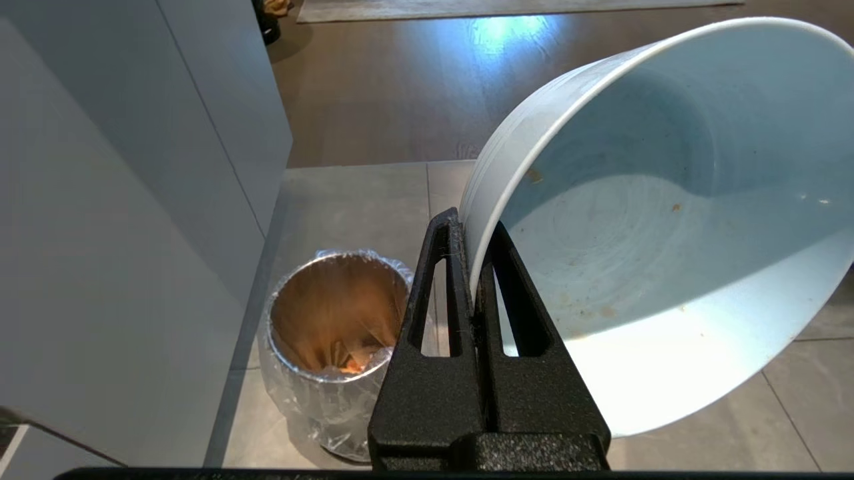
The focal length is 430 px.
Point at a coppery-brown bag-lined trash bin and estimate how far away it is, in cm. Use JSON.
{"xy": [336, 304], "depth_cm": 67.7}
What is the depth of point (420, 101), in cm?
141.7
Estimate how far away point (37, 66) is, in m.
0.374
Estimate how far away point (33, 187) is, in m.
0.368
